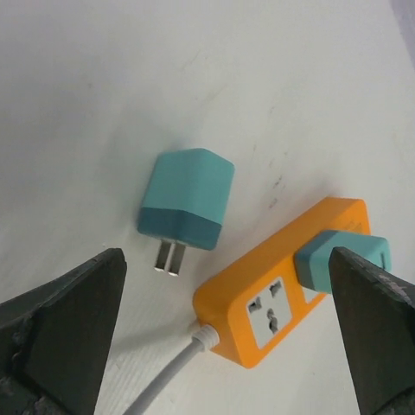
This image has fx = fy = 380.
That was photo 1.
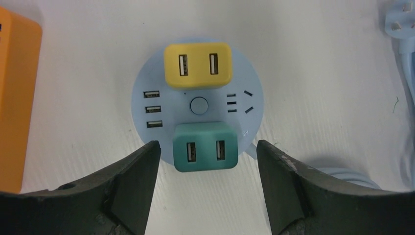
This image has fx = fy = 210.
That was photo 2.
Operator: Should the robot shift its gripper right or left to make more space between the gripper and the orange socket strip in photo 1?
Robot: left
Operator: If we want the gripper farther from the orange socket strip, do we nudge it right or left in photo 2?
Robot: right
